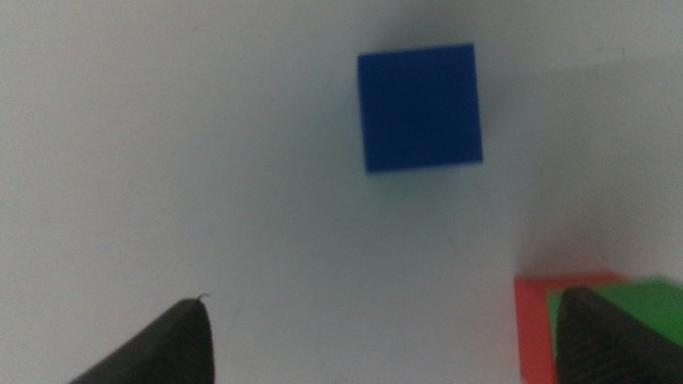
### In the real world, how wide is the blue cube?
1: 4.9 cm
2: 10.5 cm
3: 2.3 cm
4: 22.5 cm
1

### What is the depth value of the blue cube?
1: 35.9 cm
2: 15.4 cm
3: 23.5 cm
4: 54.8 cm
3

